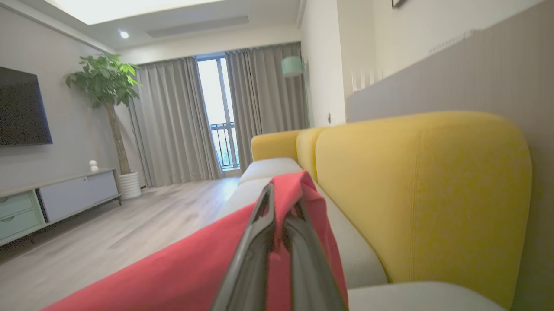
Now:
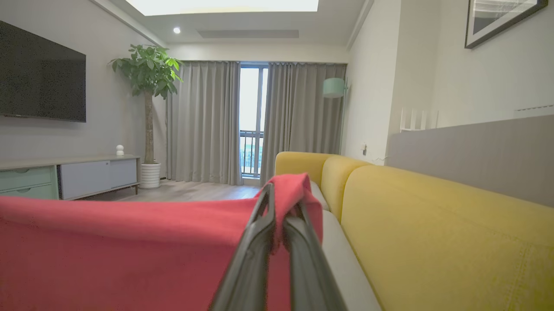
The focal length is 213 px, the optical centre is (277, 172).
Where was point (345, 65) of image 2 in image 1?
[299, 42]
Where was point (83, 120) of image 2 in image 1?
[49, 141]
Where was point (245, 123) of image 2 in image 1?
[214, 117]
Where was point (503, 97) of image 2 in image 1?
[427, 45]
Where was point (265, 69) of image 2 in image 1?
[223, 59]
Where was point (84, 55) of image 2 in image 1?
[34, 75]
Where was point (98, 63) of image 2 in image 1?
[51, 81]
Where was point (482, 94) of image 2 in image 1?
[412, 46]
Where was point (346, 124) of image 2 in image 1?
[310, 99]
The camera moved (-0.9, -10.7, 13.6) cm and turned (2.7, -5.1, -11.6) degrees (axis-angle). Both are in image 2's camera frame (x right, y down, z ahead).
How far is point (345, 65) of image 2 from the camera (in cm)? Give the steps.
Match in image 1: (299, 42)
Lens distortion: small
Corrected for the turn = (299, 42) rotated by (-2.7, 5.1, 11.6) degrees = (342, 62)
Parallax in x = 342 - 345 = -3 px, too small to triangulate
Estimated depth: about 321.2 cm
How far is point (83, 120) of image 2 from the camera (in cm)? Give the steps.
Match in image 1: (49, 141)
Lens distortion: too large to triangulate
Estimated depth: about 214.7 cm
